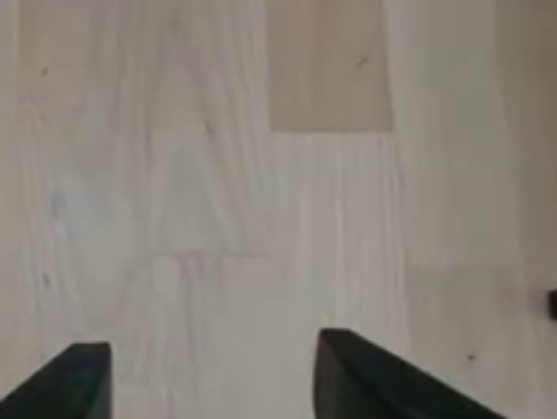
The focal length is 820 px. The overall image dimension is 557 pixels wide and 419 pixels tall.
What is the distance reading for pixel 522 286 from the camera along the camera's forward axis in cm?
32.3

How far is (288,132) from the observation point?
1.023ft

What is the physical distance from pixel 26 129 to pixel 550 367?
209mm

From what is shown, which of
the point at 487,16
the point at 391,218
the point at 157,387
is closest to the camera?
the point at 157,387

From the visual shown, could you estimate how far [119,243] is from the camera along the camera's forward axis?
0.932ft

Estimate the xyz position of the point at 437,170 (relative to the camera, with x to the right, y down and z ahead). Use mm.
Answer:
(58, -15, 325)

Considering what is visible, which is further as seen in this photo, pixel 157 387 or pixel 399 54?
pixel 399 54

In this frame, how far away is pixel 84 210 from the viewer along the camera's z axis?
0.283 meters

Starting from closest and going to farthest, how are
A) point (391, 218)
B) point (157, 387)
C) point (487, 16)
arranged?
point (157, 387), point (391, 218), point (487, 16)

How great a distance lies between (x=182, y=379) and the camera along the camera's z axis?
0.279 m

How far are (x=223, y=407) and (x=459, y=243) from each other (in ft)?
0.357

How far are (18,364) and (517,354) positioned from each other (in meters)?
0.180

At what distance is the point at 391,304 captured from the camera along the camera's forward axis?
307mm

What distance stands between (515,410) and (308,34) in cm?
15.8

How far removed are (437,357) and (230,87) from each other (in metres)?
0.124

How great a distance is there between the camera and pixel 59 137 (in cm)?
28.7

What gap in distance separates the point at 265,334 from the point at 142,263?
50 mm

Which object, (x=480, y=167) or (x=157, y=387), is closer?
(x=157, y=387)

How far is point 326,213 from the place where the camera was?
0.308 metres

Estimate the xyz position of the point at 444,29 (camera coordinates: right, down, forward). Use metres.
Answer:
(0.063, -0.071, 0.341)

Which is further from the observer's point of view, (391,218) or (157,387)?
(391,218)

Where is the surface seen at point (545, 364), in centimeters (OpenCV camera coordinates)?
(9.5, 5.7, 31.8)

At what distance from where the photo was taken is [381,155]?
1.050 feet
